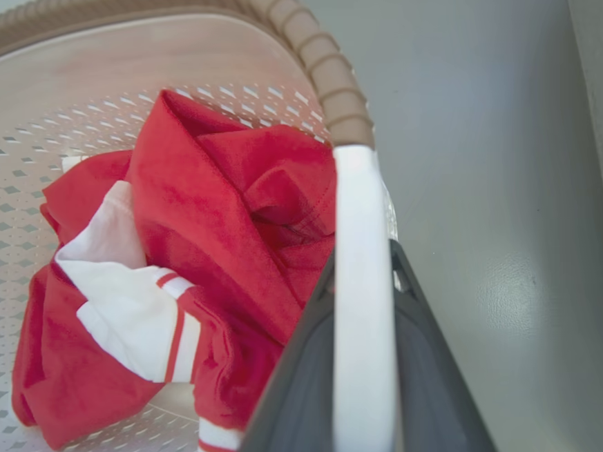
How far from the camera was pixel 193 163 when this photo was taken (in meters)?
0.17

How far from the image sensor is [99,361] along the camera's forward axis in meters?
0.21

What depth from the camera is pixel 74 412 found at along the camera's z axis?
205 millimetres

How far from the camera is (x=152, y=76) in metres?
0.17

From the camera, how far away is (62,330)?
22.0 cm

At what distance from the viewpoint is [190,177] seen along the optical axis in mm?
170

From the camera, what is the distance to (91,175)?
0.22 meters

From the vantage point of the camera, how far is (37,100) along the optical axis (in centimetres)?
19.3
